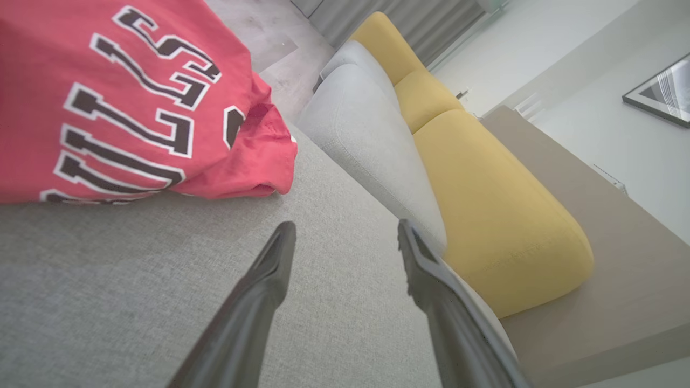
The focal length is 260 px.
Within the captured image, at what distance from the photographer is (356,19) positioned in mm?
3150

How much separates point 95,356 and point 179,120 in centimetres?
13.0

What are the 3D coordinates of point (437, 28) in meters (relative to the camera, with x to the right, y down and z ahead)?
(1.145, -2.187, 3.177)

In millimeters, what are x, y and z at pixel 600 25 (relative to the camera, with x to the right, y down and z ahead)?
(1563, -1108, 1498)

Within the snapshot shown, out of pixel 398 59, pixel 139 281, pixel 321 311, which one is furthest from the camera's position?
pixel 398 59

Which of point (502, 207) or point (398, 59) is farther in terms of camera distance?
point (398, 59)

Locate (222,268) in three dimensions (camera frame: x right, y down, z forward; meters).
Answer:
(-0.087, 0.045, 0.186)

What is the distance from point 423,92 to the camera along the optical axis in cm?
196.5

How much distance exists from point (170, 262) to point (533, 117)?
2.205 metres

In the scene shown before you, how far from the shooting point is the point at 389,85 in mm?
2114

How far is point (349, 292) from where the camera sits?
0.876 feet

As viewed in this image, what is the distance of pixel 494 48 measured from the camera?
2343 millimetres

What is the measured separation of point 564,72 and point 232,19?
2.057 metres

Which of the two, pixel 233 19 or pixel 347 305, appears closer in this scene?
pixel 347 305

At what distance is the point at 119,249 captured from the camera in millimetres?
147

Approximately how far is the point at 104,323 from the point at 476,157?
4.054 feet

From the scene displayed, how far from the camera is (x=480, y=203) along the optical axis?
940mm

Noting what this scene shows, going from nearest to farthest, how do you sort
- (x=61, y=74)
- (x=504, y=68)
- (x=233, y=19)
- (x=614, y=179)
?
(x=61, y=74), (x=614, y=179), (x=233, y=19), (x=504, y=68)

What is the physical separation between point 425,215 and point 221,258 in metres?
0.692

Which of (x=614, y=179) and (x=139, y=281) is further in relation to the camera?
(x=614, y=179)

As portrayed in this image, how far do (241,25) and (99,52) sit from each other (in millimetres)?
1732

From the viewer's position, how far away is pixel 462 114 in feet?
4.916

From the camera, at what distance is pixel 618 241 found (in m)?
0.835
